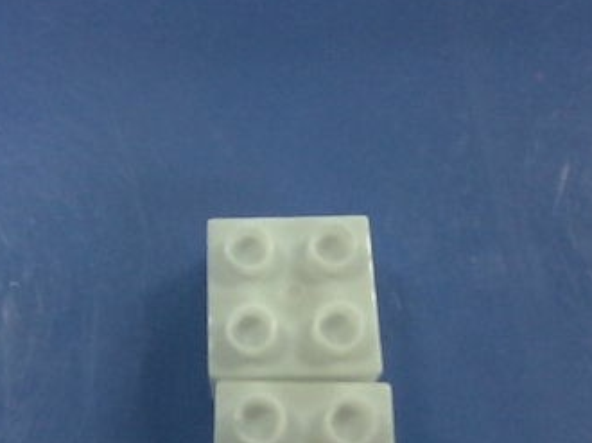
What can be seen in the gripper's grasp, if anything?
No gripper fingers are visible, and nothing can be seen being held.
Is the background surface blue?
Yes, the background surface is blue.
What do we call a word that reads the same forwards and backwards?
A palindrome
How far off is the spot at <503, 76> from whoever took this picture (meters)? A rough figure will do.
0.21 m
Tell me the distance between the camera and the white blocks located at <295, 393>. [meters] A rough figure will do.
0.15 m
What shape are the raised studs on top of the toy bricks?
The studs are round, with a hollow in the middle.
